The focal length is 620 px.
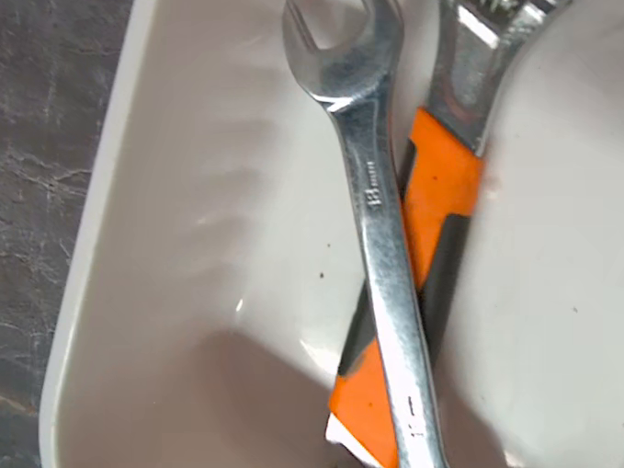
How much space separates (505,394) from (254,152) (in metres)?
0.105

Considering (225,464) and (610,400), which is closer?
(610,400)

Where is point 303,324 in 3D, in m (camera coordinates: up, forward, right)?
(-0.027, 0.213, -0.001)

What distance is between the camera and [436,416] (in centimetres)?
18.1

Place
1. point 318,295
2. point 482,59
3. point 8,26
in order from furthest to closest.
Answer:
point 8,26
point 318,295
point 482,59

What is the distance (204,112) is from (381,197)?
0.053m

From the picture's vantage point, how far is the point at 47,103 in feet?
0.792

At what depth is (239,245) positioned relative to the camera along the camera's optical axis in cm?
20.9

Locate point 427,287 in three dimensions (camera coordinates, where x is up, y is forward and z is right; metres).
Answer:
(-0.014, 0.178, 0.035)

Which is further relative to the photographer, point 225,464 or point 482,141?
point 225,464

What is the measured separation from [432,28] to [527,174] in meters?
0.049

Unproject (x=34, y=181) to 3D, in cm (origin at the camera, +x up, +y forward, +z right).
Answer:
(2.0, 25.1, -10.0)

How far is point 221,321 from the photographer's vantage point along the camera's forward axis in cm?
21.7

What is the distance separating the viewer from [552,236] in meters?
0.175

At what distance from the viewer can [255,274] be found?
0.216 meters

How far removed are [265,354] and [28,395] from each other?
0.109m

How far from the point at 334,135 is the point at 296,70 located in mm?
25

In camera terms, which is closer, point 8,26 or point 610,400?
point 610,400

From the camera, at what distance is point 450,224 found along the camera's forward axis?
0.570 ft

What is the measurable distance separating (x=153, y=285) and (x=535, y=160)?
113 mm

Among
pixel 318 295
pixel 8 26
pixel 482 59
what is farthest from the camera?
pixel 8 26

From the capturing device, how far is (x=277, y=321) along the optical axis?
21.6cm

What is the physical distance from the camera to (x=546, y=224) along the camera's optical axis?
0.175 metres
